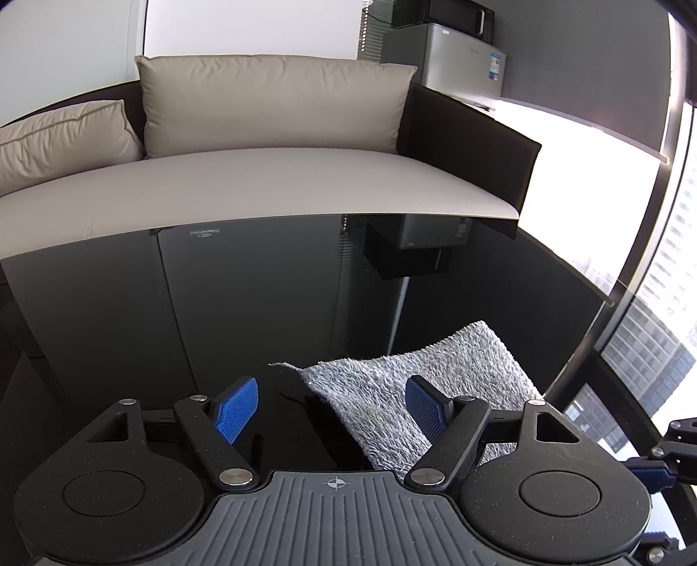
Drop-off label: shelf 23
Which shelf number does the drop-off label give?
The drop-off label gives shelf 23.
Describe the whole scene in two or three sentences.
A grey towel lies on a glossy black table, with a gripper with blue pads in the foreground. Behind the table is a sofa with beige cushions, and a small silver fridge with a microwave on top stands in the background. Tall windows on the right look out on city buildings.
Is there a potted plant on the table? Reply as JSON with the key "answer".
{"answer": "no"}
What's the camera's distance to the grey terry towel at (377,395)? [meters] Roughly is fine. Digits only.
0.18
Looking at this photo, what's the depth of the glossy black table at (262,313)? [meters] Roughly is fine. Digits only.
0.26
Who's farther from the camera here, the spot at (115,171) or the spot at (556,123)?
spot at (556,123)
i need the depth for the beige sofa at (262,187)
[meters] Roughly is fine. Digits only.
0.62
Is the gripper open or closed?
It is open.
